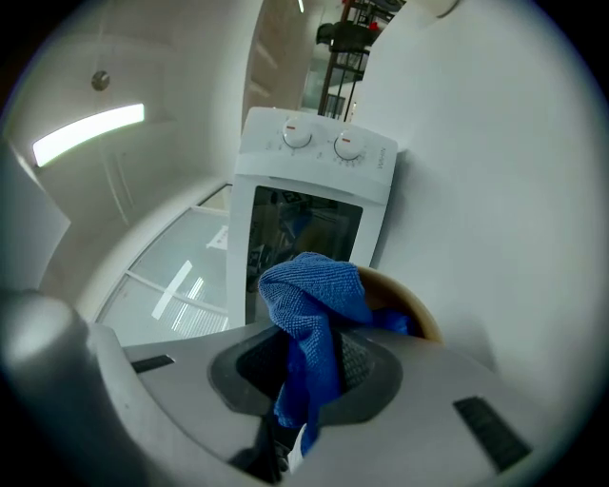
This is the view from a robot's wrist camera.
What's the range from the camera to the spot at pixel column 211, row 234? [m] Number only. 1.287
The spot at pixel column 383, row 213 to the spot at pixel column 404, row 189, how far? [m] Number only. 0.048
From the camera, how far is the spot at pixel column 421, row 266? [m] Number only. 0.140
